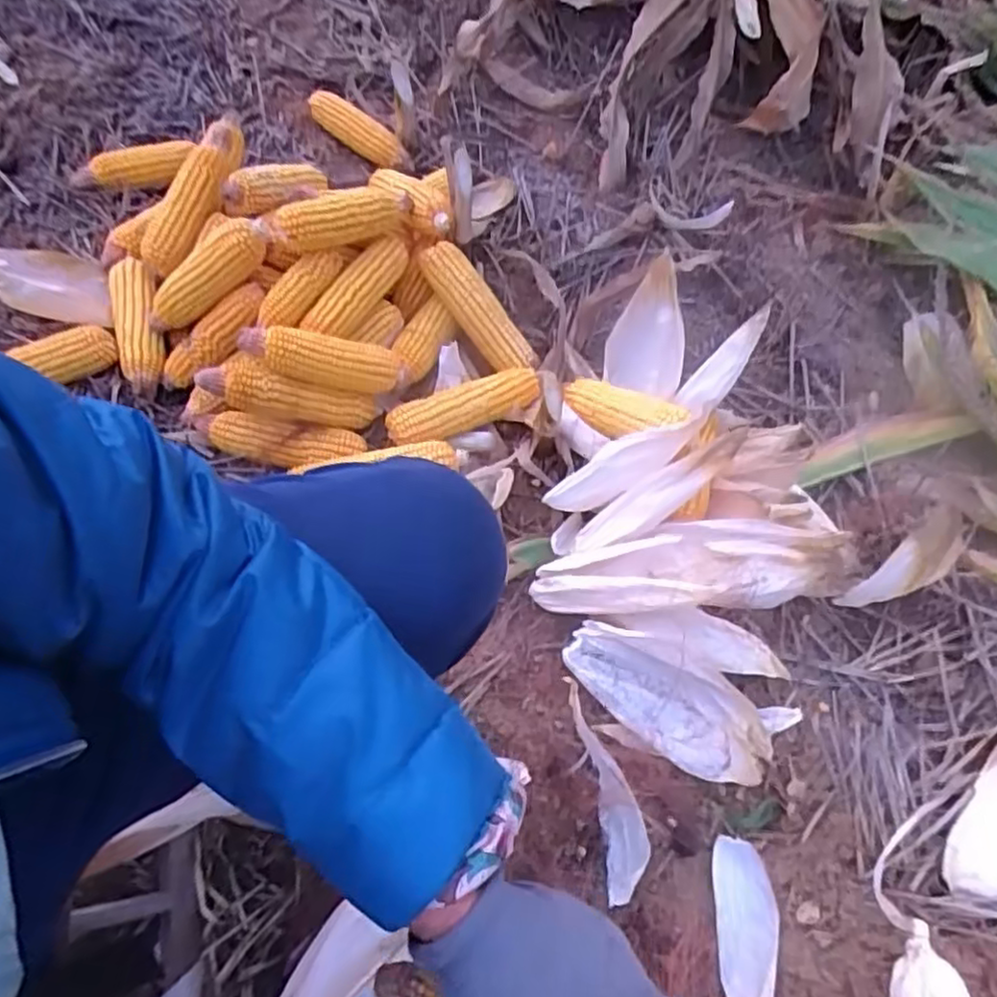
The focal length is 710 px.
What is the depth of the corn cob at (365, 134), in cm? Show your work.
Edge pixels: (308, 98), (409, 166)
Real size ~ 19.8 cm
Apparent size = sqrt((409 - 308)**2 + (166 - 98)**2) = 122 px
Distance = focal length * real size / apparent size = 710 * 19.8 / 122 = 115.2 cm
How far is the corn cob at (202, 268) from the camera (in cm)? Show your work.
Edge pixels: (156, 329), (260, 224)
Real size ~ 17.6 cm
Apparent size = sqrt((260 - 156)**2 + (329 - 224)**2) = 148 px
Distance = focal length * real size / apparent size = 710 * 17.6 / 148 = 84.4 cm
